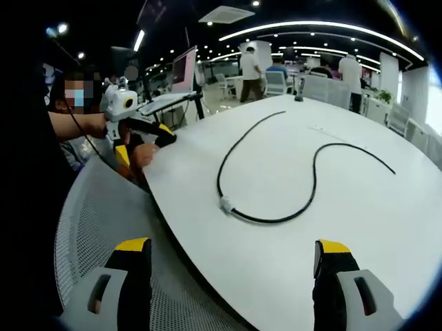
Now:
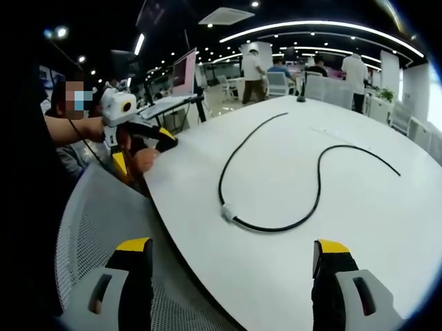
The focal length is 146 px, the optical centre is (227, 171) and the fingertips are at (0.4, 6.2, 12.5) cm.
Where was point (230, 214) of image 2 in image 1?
[229, 206]
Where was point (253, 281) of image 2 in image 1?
[252, 271]
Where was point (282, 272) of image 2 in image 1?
[280, 264]
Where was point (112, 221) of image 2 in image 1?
[112, 214]
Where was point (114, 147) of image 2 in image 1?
[117, 141]
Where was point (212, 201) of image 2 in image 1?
[210, 194]
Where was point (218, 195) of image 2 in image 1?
[216, 188]
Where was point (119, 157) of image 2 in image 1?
[122, 150]
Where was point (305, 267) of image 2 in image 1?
[302, 259]
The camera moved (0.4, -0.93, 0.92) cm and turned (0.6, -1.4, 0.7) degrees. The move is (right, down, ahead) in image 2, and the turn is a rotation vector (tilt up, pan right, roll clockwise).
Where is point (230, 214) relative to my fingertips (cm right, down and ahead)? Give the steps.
Same point in image 1: (229, 206)
Lens distortion: small
Without the rotation = (229, 206) rotated by (-0.6, 1.4, -0.7) degrees = (233, 208)
Disparity in y = 208 − 214 = -6 px, too small to triangulate
Estimated depth ≈ 24.6 cm
Right of the camera ≈ 0.5 cm
Down from the camera ≈ 7.5 cm
Offset = (right, down, depth) − fingertips = (0.5, 7.5, 24.6) − (0.4, 6.2, 12.5) = (0.1, 1.3, 12.1) cm
Would the fingertips close on that exact spot? no
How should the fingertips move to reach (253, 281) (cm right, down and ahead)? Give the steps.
Same point in image 1: (252, 271)
Lens distortion: too large to triangulate
Estimated depth ≈ 16.1 cm
Right of the camera ≈ 3.7 cm
Down from the camera ≈ 15.5 cm
Offset = (right, down, depth) − fingertips = (3.7, 15.5, 16.1) − (0.4, 6.2, 12.5) = (3.3, 9.3, 3.6) cm
Would the fingertips close on that exact spot? no
